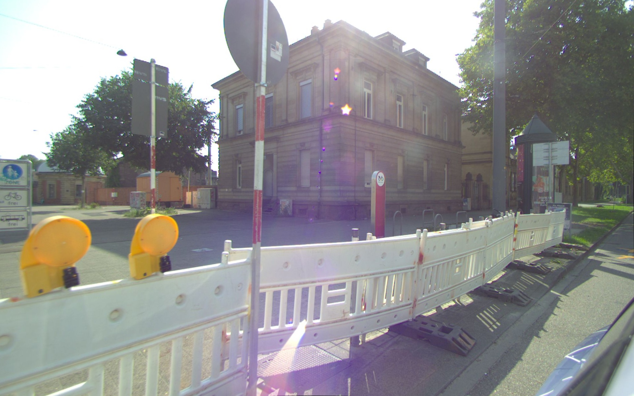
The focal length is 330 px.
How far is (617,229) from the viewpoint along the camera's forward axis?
16.5 m

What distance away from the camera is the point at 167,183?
1040 inches

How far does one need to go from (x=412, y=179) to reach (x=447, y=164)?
6402mm

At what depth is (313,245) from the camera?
889cm

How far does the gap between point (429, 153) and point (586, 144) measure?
2422cm

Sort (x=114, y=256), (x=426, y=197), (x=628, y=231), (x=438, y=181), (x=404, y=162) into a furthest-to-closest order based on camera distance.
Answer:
(x=438, y=181)
(x=426, y=197)
(x=404, y=162)
(x=628, y=231)
(x=114, y=256)

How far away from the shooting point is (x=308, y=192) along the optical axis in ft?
61.0

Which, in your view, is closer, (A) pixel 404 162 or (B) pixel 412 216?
(B) pixel 412 216

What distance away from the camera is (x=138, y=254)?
727 centimetres

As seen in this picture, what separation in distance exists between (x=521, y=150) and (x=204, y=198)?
22354 millimetres

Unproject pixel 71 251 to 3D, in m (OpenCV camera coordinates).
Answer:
(-5.84, 1.34, 7.94)

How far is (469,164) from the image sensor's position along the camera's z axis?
34.6 metres

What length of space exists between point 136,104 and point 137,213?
56.7 ft

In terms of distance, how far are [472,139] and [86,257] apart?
35648mm

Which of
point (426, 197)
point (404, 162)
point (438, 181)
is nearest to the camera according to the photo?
point (404, 162)

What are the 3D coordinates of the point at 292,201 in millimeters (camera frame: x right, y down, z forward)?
(-1218, 423, 19381)

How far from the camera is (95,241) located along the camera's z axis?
9888 millimetres

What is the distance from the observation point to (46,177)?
118 feet

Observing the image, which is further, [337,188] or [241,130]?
[241,130]

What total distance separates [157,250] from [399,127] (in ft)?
53.5

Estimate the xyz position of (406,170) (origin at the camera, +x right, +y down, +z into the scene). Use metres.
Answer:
(6.17, -1.51, 21.64)

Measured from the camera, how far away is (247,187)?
911 inches

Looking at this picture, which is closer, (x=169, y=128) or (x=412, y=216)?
(x=169, y=128)
